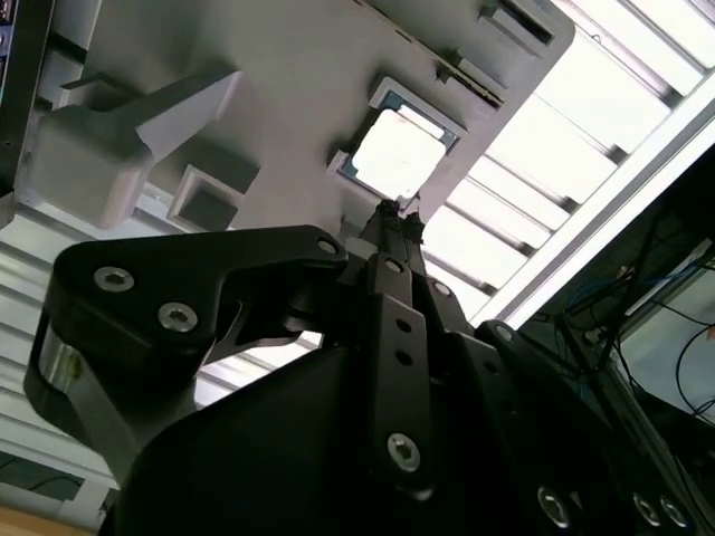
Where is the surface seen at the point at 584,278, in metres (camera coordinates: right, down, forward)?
(0.670, 0.037, 1.288)

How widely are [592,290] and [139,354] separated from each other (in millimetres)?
1422

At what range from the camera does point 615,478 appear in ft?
0.27

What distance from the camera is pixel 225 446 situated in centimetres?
6.0

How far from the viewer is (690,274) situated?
1.12 m

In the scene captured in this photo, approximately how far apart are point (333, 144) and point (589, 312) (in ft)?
4.04

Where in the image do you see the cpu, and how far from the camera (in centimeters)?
(399, 152), 25.1 centimeters

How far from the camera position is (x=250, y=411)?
0.221ft

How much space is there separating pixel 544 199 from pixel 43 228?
1.125ft

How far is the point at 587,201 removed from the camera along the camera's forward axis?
0.29 m

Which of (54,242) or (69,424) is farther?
(54,242)

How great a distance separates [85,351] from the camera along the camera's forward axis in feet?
0.24

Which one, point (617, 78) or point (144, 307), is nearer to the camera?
point (144, 307)

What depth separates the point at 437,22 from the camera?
228 millimetres

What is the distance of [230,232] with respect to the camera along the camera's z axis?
103 millimetres

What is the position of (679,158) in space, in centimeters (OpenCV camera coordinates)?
(19.8, -6.6, 26.7)

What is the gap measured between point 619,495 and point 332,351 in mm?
57

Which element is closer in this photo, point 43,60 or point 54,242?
point 43,60
